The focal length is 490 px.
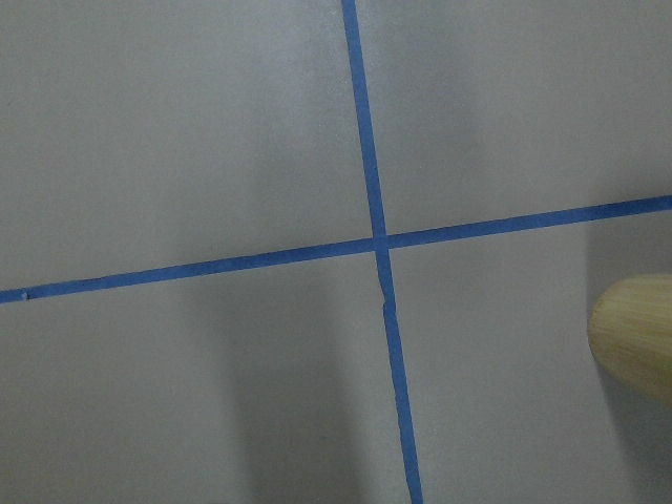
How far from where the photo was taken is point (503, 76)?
35.3 centimetres

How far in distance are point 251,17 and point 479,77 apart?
0.586 feet

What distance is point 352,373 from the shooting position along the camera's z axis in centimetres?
36.4

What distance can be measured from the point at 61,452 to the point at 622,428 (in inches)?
16.83

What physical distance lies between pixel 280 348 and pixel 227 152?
0.156m

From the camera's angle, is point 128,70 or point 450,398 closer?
point 450,398

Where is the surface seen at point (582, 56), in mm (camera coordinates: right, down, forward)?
(175, -139, 347)

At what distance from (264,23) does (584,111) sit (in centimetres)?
24.6

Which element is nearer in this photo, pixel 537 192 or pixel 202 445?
pixel 537 192

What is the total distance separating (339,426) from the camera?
365 millimetres

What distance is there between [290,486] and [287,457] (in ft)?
0.073

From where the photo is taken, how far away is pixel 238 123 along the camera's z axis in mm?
373

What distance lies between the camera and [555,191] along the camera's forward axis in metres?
0.349

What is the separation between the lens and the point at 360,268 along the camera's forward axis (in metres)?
0.364

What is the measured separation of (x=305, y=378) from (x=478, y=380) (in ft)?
0.420

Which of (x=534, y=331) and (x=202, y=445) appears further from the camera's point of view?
(x=202, y=445)

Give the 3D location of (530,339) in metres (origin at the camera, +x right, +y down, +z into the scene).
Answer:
(0.140, 0.064, 0.351)

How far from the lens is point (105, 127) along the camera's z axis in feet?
1.262

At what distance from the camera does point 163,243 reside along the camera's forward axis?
37.9 centimetres

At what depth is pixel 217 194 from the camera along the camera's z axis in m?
0.375

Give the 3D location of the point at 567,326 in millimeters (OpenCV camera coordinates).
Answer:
(165, 54, 348)
